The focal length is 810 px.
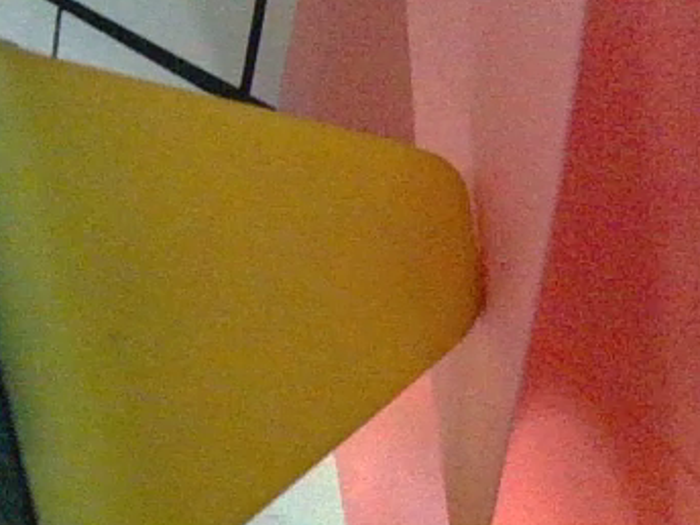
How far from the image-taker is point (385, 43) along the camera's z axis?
0.12m

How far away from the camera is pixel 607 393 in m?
0.09

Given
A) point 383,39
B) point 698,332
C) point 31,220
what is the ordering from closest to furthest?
1. point 31,220
2. point 698,332
3. point 383,39

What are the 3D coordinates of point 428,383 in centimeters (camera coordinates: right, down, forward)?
(1.1, 1.7, 11.2)

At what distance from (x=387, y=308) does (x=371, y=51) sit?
0.07m

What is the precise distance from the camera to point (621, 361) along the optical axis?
86mm

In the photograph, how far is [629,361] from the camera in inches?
3.36

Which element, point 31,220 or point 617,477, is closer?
point 31,220

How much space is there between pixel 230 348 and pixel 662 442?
0.05 m

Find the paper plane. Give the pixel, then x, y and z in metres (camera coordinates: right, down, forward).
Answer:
(686,190), at (0.035, -0.007, 0.079)

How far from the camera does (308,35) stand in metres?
0.13

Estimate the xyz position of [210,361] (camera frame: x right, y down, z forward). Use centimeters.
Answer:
(-0.8, 0.6, 5.0)

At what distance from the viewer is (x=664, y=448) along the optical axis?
82 millimetres

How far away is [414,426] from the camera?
11.5 cm

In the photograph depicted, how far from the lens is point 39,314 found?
4.5cm

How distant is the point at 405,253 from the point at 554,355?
3.9cm

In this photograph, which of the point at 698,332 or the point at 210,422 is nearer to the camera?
the point at 210,422

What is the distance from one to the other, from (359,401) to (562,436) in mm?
44
